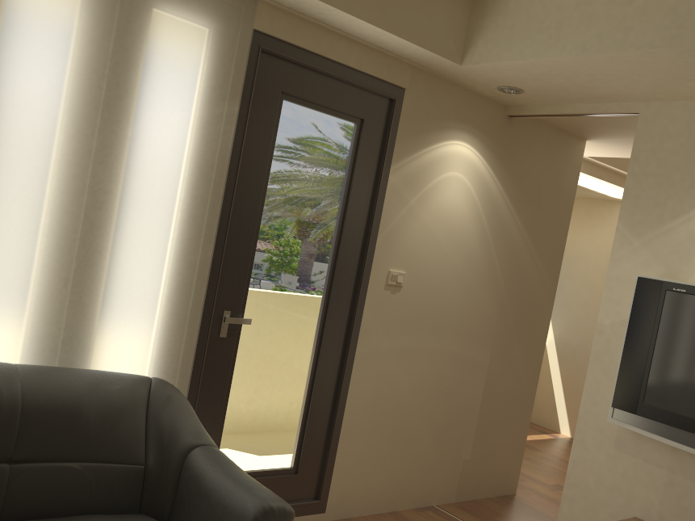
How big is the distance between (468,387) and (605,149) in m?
2.09

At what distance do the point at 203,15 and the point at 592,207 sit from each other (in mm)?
5537

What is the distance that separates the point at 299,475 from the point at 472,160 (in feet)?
6.97

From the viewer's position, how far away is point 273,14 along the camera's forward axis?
3347mm

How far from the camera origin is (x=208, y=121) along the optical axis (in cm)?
321

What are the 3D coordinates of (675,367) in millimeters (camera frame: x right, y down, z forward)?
(1561, 508, 3419)

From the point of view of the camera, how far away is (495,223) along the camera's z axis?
182 inches

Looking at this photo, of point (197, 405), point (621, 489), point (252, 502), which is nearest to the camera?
point (252, 502)

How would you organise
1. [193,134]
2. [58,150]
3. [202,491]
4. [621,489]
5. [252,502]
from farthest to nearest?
[621,489] → [193,134] → [58,150] → [202,491] → [252,502]

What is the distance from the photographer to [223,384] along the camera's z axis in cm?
351

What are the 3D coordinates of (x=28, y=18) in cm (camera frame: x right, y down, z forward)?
(-120, -91, 268)

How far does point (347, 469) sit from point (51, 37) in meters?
2.71

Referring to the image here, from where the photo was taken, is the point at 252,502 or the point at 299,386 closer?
the point at 252,502

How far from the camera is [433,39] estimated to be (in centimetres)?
363

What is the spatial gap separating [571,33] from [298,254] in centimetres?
169

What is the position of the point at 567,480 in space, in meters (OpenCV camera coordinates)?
(1.20, 1.19, 3.89)

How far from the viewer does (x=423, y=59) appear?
380cm

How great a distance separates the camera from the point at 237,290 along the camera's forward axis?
137 inches

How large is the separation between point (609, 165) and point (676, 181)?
2.45 meters

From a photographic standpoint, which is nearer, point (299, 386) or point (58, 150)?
point (58, 150)

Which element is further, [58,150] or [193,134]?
[193,134]

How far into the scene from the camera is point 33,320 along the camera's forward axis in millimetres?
2846

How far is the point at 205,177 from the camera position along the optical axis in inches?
128
